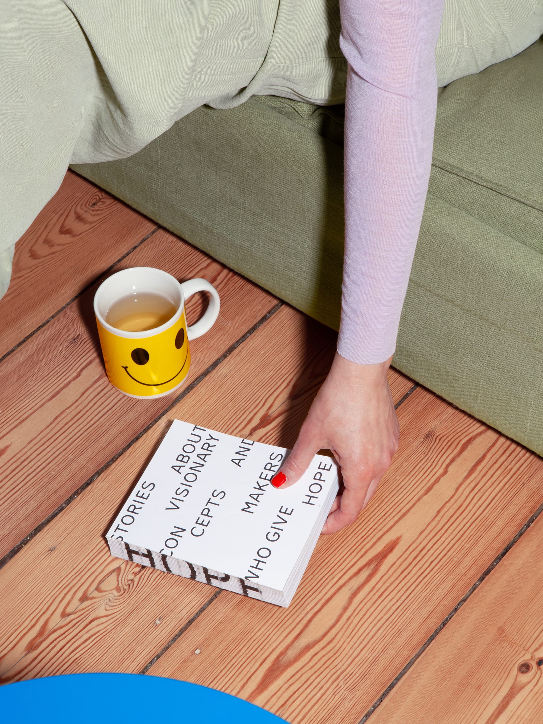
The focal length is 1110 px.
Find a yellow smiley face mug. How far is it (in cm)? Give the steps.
Location: (149, 328)
Edges: (139, 397), (156, 269)
Size in the image = √((156 − 139)² + (397 − 269)²) = 129 px
Real size ≈ 11.0 cm
Distance = focal length × real size / size in the image = 1110 × 11.0 / 129 = 94.7 cm
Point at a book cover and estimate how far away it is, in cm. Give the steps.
Location: (223, 513)
Edges: (126, 502), (324, 522)
Size in the image = √((324 − 126)² + (522 − 502)²) = 199 px
Real size ≈ 15.4 cm
Distance = focal length × real size / size in the image = 1110 × 15.4 / 199 = 85.9 cm
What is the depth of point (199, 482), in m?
0.883
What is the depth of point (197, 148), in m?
0.975
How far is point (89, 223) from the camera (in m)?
1.140
